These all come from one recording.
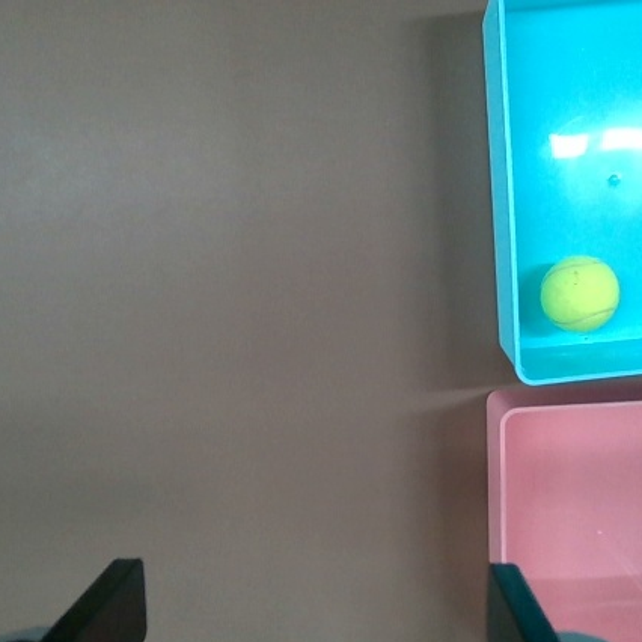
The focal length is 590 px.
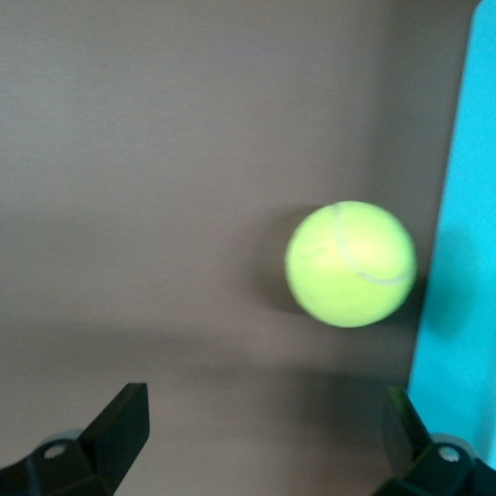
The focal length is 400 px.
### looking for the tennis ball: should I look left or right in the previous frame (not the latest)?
right

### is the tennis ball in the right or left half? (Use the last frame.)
right

